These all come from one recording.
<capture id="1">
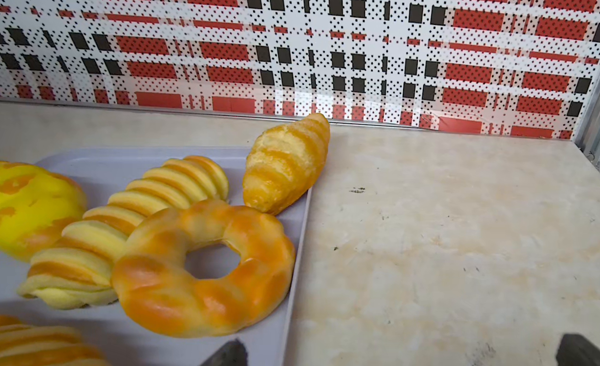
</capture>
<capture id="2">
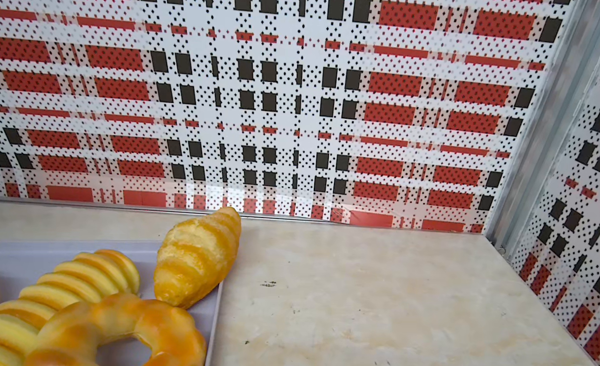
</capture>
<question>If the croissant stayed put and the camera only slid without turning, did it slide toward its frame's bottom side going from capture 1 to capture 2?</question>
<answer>no</answer>
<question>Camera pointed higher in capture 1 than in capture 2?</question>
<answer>no</answer>
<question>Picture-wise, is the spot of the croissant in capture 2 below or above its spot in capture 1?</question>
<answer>below</answer>
